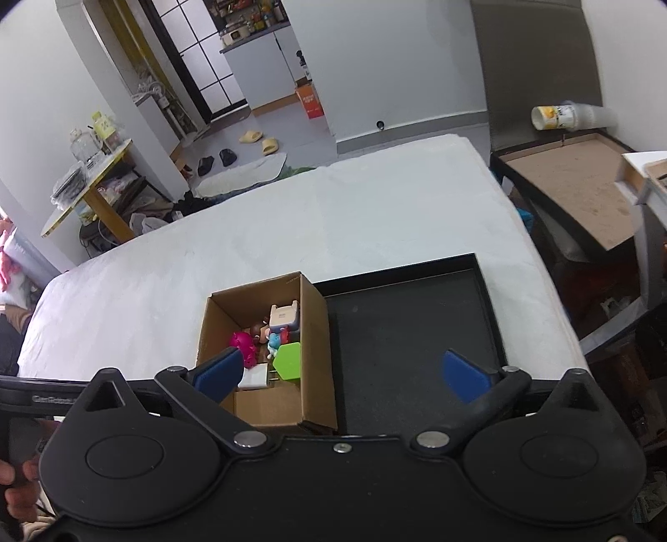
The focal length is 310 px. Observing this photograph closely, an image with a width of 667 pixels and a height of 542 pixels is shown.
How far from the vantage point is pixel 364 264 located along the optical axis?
499mm

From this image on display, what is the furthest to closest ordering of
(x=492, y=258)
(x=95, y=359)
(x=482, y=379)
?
(x=95, y=359) > (x=492, y=258) > (x=482, y=379)

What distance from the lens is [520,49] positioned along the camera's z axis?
0.498 metres

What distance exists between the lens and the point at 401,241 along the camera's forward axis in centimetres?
50.3

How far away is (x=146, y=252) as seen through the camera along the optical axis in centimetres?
77.0

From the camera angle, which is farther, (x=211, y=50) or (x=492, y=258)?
(x=211, y=50)

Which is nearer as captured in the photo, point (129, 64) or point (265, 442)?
point (265, 442)

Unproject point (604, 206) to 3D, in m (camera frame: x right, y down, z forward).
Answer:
(0.496, -0.137, 0.421)

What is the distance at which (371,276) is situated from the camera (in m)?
0.441

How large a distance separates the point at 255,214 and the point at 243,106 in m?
2.767

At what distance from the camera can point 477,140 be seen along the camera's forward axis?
1361 millimetres

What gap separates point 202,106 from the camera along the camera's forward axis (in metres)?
2.705

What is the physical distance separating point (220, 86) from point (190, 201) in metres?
1.735

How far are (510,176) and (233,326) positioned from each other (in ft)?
1.880

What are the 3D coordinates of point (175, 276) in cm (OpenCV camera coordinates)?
(-39.1, -0.6, 65.0)

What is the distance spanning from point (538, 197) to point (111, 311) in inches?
40.46

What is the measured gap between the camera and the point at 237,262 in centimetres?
60.6

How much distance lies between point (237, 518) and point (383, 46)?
63.90 inches

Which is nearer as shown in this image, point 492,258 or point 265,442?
point 265,442

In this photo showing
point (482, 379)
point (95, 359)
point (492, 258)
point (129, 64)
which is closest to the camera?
point (482, 379)

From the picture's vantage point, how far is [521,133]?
62.7 cm

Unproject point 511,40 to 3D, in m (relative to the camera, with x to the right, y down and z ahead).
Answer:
(0.398, -0.564, 0.488)

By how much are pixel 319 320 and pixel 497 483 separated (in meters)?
0.357
